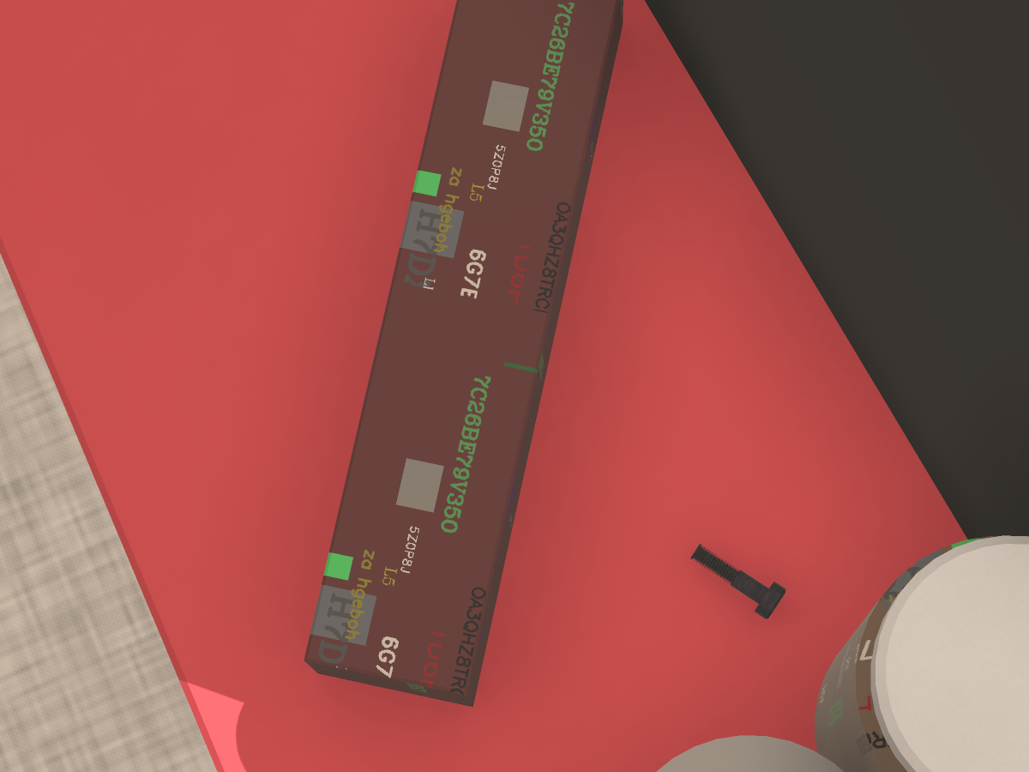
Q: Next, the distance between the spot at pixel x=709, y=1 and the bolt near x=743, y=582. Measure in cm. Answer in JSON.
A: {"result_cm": 15}
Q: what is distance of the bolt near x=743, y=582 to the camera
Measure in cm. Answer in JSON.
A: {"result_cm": 72}
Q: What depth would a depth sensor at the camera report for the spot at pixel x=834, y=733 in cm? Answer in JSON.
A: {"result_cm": 66}
